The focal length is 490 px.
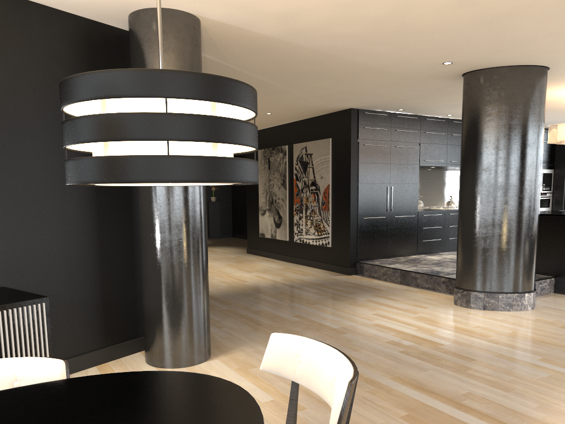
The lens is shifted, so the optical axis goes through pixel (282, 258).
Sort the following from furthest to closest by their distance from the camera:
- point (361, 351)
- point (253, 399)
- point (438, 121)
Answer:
point (438, 121)
point (361, 351)
point (253, 399)

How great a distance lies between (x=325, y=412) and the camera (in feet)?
10.2

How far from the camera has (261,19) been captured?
3816 mm

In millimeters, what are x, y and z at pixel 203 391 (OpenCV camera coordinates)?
(-249, 421, 1542)

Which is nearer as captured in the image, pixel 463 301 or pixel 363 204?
pixel 463 301

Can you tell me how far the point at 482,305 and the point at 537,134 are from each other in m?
2.01

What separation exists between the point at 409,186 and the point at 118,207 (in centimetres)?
593

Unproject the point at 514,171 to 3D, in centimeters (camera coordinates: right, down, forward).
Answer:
(260, -97, 545)

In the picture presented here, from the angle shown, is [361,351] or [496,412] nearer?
[496,412]

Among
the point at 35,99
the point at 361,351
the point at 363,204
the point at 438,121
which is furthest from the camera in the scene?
the point at 438,121

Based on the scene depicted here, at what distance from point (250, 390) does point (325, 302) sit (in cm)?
288

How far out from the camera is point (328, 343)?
4.52 metres

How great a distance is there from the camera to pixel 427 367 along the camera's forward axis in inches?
152

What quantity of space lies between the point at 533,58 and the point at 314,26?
2.56m

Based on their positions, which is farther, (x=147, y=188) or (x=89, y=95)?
(x=147, y=188)

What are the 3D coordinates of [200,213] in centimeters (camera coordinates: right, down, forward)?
(-66, -36, 390)

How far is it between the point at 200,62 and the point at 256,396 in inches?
101

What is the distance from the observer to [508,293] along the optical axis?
18.4 ft

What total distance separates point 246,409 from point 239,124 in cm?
80

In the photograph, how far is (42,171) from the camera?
3.54m

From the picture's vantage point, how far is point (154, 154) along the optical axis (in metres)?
1.21

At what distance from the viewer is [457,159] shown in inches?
365

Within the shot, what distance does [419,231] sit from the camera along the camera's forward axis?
29.3 ft
